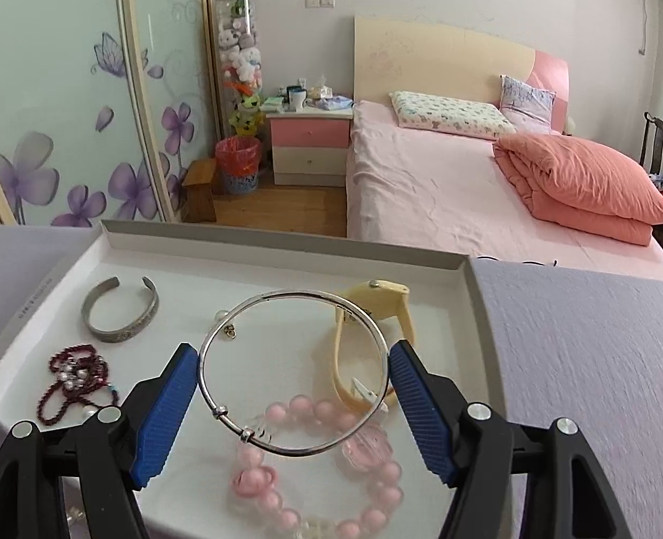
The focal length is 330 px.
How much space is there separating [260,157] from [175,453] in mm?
1799

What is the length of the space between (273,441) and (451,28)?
212.9cm

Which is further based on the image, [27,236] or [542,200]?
[542,200]

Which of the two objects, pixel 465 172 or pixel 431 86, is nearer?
pixel 465 172

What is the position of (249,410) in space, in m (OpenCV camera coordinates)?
(-0.045, 0.081, 0.172)

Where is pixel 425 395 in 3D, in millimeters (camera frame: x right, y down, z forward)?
(27, 35, 86)

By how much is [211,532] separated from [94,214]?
1.194 metres

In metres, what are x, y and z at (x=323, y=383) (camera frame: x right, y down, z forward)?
(-0.004, 0.068, 0.188)

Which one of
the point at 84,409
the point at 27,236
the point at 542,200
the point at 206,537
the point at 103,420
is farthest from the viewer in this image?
the point at 542,200

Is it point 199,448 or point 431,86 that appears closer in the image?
point 199,448

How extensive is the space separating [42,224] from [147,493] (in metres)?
0.980

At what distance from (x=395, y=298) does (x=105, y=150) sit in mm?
1237

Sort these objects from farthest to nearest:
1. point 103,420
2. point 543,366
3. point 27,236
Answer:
point 27,236 > point 543,366 > point 103,420

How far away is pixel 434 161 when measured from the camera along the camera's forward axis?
1.206 m

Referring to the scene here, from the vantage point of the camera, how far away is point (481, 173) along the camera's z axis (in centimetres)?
117.0

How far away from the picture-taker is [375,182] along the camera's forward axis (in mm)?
1060

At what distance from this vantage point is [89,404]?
15.3 cm

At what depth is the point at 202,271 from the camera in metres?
0.252

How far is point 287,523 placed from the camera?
11.8cm

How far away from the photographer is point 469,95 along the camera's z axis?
1.699 m

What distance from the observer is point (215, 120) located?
1.901m

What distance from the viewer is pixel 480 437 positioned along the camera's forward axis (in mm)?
67

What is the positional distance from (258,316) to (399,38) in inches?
76.55
